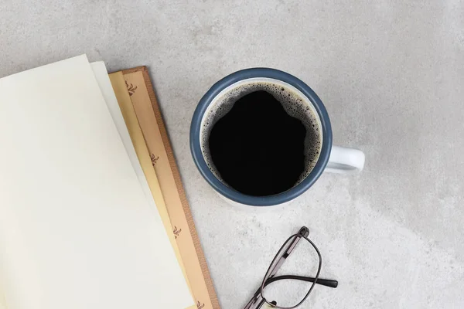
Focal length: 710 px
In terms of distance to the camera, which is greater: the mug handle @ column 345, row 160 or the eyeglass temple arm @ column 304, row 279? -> the eyeglass temple arm
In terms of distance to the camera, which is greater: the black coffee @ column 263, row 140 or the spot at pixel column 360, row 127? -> the spot at pixel column 360, row 127
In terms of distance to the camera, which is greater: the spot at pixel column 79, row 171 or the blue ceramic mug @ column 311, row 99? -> the spot at pixel column 79, row 171
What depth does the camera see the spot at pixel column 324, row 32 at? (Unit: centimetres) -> 55cm
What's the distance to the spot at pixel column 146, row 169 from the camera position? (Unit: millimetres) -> 530mm
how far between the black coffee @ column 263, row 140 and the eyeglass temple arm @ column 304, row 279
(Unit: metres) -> 0.13m
